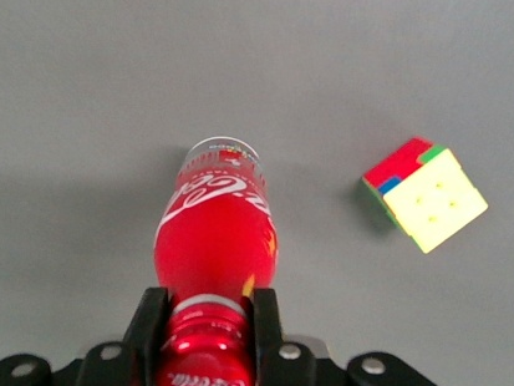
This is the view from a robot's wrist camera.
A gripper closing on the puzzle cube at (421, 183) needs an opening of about 2.4 in.
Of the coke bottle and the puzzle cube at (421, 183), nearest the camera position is the coke bottle.
